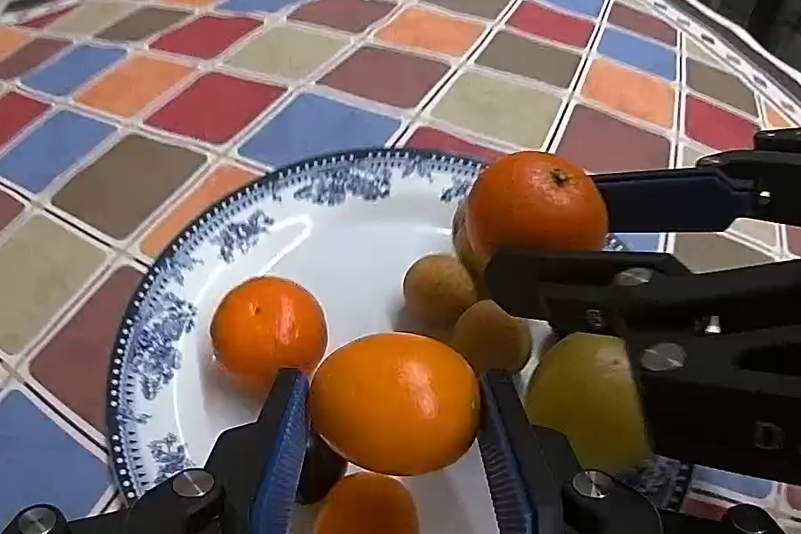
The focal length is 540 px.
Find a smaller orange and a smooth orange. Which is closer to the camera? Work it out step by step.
Smaller orange: pixel (268, 325), depth ≈ 16.8 cm
Smooth orange: pixel (395, 400), depth ≈ 9.7 cm
Depths: 9.7 < 16.8
Closer to the camera: smooth orange
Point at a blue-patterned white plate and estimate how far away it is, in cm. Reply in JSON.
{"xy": [342, 222], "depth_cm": 23.7}
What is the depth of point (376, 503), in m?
0.14
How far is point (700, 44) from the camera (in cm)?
42.1
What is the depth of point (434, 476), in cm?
16.6
